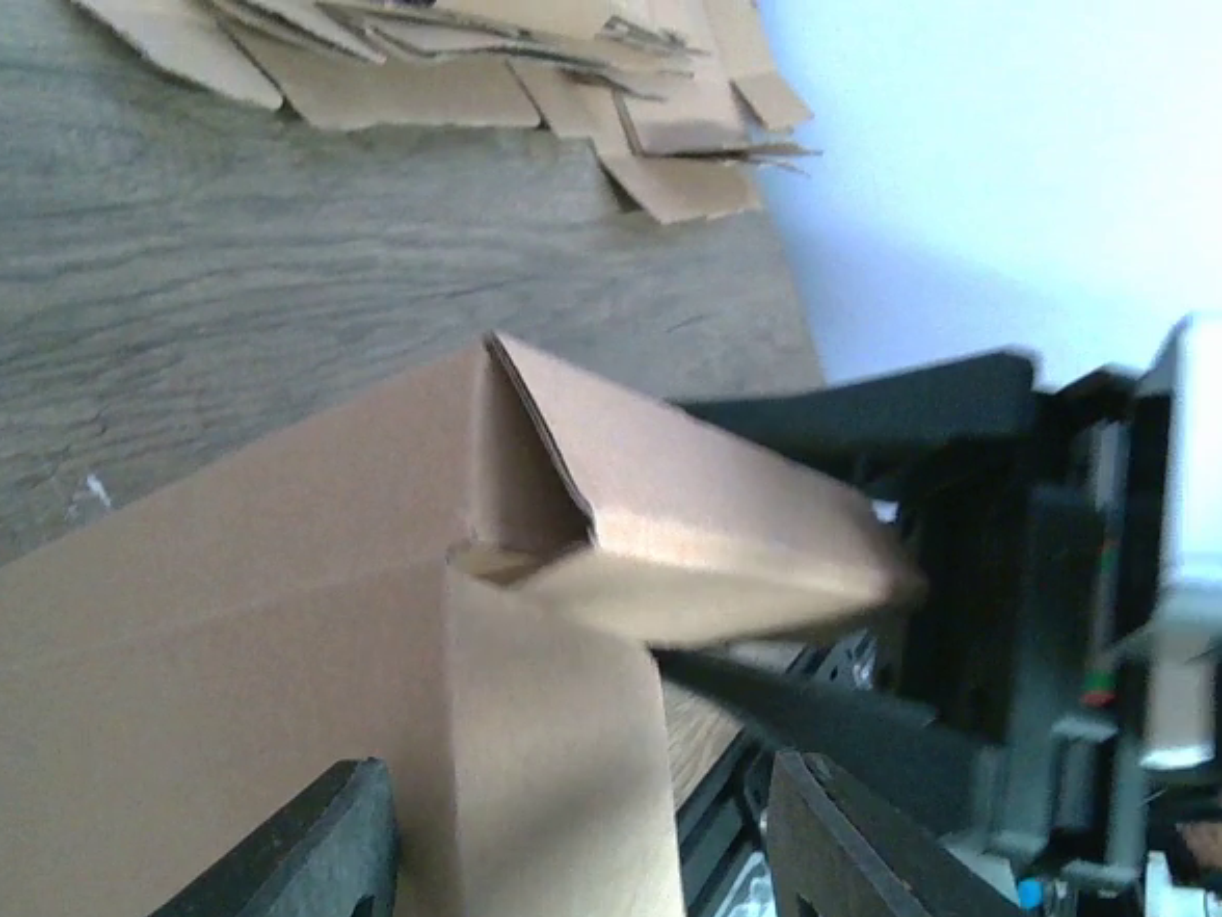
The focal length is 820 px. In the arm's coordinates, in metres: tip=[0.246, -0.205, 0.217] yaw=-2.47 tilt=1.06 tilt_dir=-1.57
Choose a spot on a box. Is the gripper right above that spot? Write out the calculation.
Box: at (526, 791)
Spot straight below the gripper: (510, 801)
Gap right in the image ≈ 0.004 m
Gap up in the image ≈ 0.002 m
Image right, in the arm's axes = (cos(yaw), sin(yaw)) = (cos(-2.47), sin(-2.47)) = (-0.783, -0.622)
Image up, in the arm's axes = (-sin(yaw), cos(yaw)) = (0.622, -0.783)
Move = gap right × image right + gap up × image up = 0.004 × (-0.783, -0.622) + 0.002 × (0.622, -0.783) = (-0.002, -0.004) m
Target = tip + move = (0.246, -0.205) + (-0.002, -0.004) = (0.244, -0.209) m
Length of the move = √((-0.002)² + (-0.004)²) = 0.004 m
Lined up (within 0.02 m)? 0.004 < 0.02, so yes
